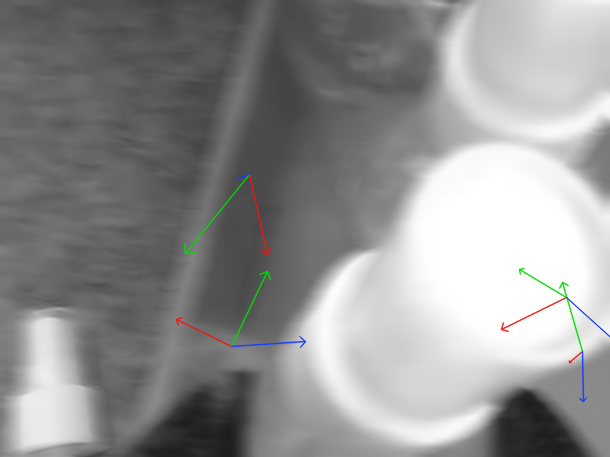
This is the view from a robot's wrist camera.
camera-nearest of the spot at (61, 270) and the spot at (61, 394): The spot at (61, 394)
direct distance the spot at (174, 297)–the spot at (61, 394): 4.9 centimeters
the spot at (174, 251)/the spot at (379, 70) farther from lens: The spot at (174, 251)
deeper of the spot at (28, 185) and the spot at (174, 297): The spot at (28, 185)
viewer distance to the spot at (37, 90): 24.8 centimeters
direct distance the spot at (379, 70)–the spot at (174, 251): 11.1 centimeters
